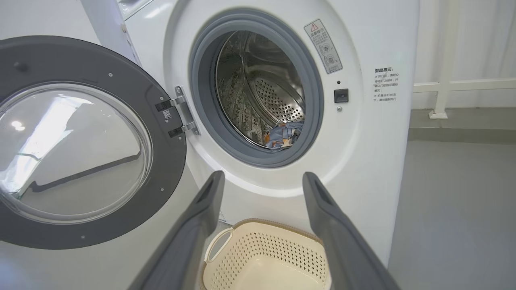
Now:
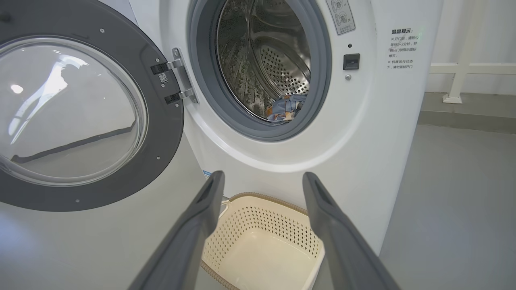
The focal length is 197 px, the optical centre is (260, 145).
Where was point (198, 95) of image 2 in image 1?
[200, 127]
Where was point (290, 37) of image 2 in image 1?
[281, 69]
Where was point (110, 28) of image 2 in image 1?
[117, 72]
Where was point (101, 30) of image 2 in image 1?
[110, 74]
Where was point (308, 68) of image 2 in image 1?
[300, 96]
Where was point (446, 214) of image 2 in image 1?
[447, 228]
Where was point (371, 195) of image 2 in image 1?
[372, 216]
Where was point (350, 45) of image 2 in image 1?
[338, 82]
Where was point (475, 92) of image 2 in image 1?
[458, 106]
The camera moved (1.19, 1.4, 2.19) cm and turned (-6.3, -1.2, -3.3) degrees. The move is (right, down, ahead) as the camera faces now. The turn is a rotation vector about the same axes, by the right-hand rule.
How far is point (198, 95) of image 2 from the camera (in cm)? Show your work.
Match in image 1: (200, 127)
Lens distortion: small
Without the rotation = (200, 127) rotated by (6.3, 1.2, 3.3) degrees = (205, 102)
Shift in x = 205 - 198 = 7 px, too small to triangulate
Depth ≈ 50.1 cm
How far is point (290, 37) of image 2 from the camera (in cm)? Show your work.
Match in image 1: (281, 69)
Lens distortion: small
Without the rotation = (281, 69) rotated by (6.3, 1.2, 3.3) degrees = (292, 44)
Shift in y = 44 - 37 = 7 px, too small to triangulate
Depth ≈ 57.8 cm
